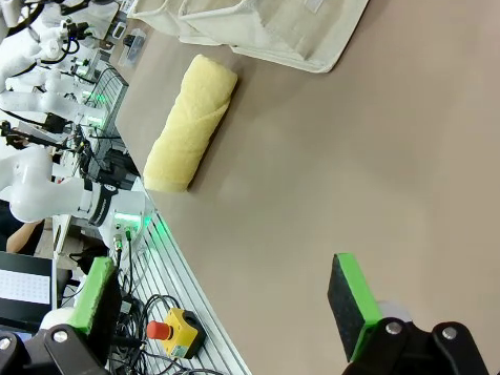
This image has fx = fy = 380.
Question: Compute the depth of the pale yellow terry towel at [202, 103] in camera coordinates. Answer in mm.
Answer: Looks like 553 mm.

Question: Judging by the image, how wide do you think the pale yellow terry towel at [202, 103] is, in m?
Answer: Around 0.072 m across.

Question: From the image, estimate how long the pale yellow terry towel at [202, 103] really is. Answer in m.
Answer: 0.209 m, roughly.

